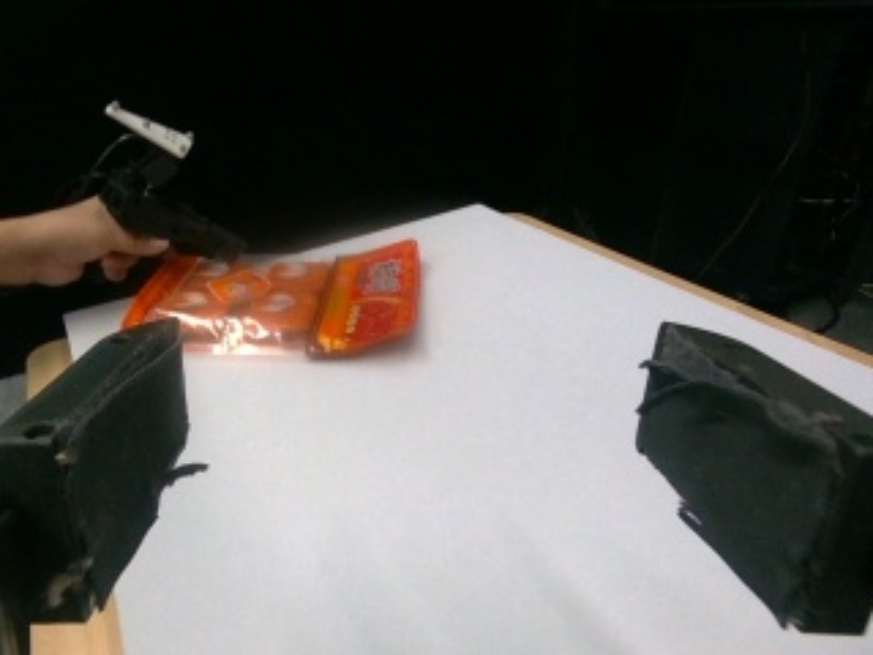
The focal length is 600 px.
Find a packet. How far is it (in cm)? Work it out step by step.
Pixel: (331, 307)
Edges: (126, 314), (417, 296)
Apparent size = √((417 - 126)² + (314 - 296)²) = 292 px
True size ≈ 26.1 cm
Distance = focal length · true size / apparent size = 600 · 26.1 / 292 = 53.6 cm
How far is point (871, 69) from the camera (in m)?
1.624
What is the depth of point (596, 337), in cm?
47.1
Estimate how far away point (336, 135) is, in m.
1.333
